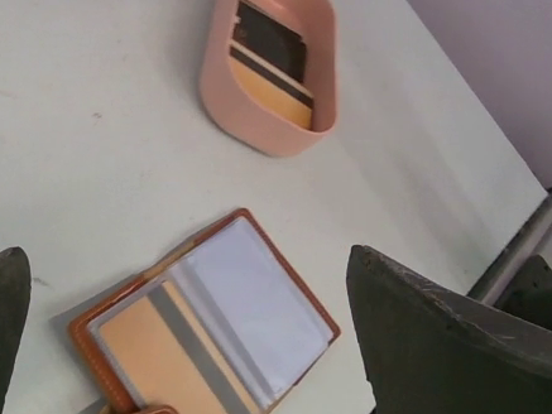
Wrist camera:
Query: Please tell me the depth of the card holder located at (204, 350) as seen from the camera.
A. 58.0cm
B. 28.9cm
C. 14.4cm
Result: B. 28.9cm
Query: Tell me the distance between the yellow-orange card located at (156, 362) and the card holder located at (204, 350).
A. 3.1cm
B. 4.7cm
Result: A. 3.1cm
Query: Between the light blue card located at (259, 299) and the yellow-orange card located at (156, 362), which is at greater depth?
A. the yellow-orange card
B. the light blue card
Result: B. the light blue card
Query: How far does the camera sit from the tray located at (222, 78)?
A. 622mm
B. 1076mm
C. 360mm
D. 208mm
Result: C. 360mm
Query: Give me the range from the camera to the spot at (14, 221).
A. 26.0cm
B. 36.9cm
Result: A. 26.0cm
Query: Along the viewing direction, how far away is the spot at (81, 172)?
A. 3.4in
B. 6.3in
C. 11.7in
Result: C. 11.7in
